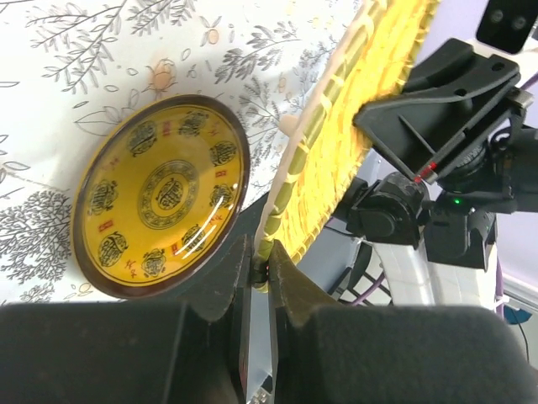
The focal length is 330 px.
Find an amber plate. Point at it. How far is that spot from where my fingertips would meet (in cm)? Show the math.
Where the fingertips would meet: at (259, 245), depth: about 14.9 cm
Amber plate: at (163, 189), depth: about 23.3 cm
Forward = object depth - fingertip depth = 23.3 - 14.9 = 8.4 cm
Right of the fingertips: about -6.9 cm
Down from the fingertips: about -2.9 cm
Straight-line distance = sqrt(forward^2 + right^2 + down^2) = sqrt(8.4^2 + (-6.9)^2 + (-2.9)^2) = 11.3 cm
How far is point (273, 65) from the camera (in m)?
0.283
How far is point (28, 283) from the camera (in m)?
0.184
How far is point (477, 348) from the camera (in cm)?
3.1
